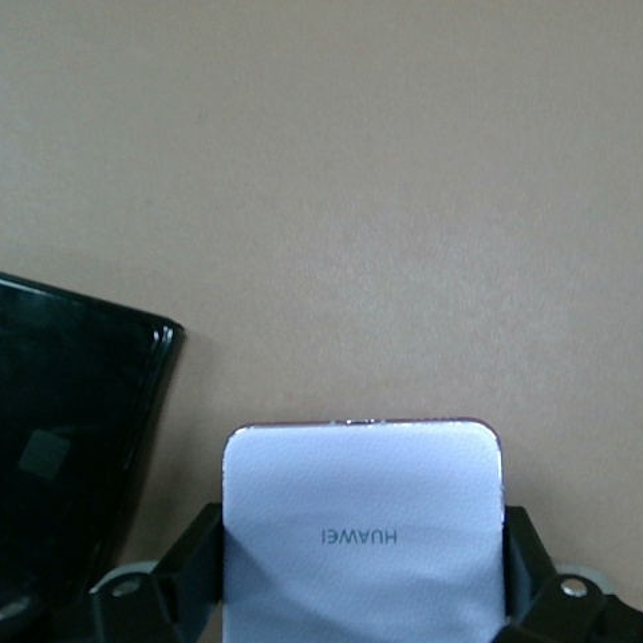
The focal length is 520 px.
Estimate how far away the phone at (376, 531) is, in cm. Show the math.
True size ≈ 7.1 cm
Endpoints: (225, 533), (501, 530)
Apparent size = sqrt((501 - 225)^2 + (533 - 530)^2) = 276 px
Depth = focal length * true size / apparent size = 520 * 7.1 / 276 = 13.4 cm
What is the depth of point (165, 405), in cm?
15.2
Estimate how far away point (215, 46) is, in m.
0.166
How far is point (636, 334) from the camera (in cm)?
16.0
